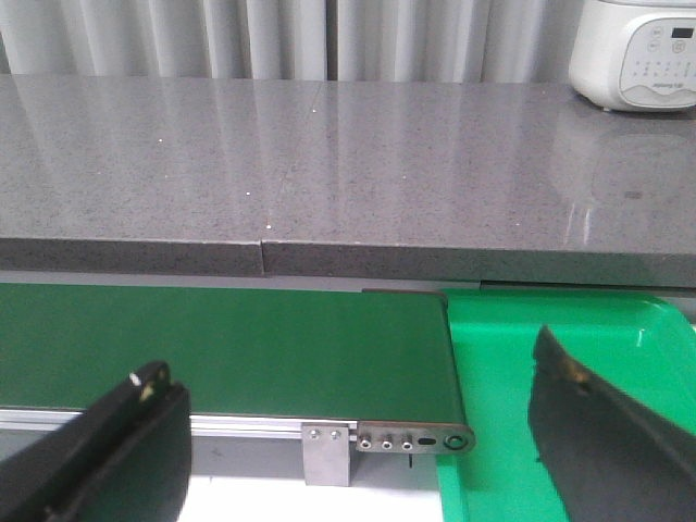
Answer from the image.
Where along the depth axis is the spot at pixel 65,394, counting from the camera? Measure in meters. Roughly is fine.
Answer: 0.40 meters
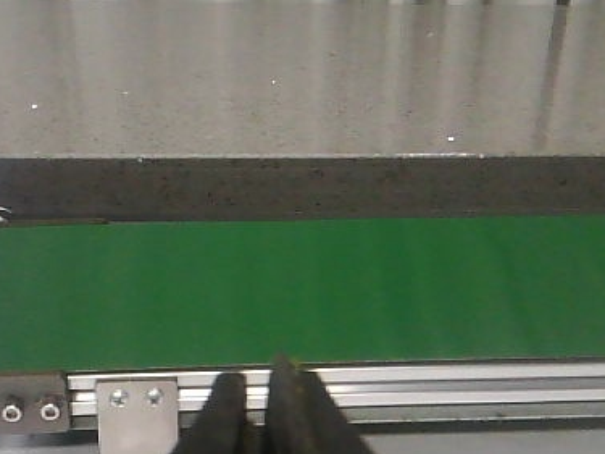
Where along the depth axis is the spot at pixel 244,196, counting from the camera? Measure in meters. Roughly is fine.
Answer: 0.51 meters
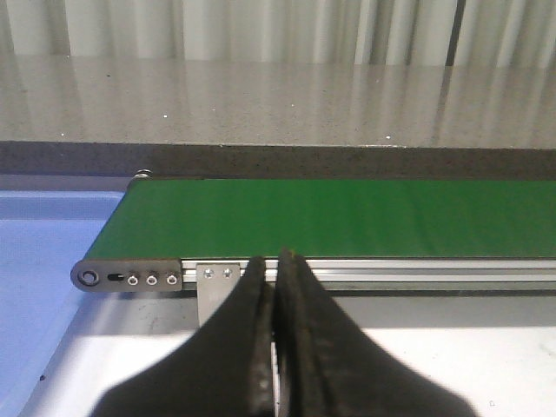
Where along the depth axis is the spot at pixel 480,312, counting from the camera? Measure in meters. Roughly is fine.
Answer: 0.39 meters
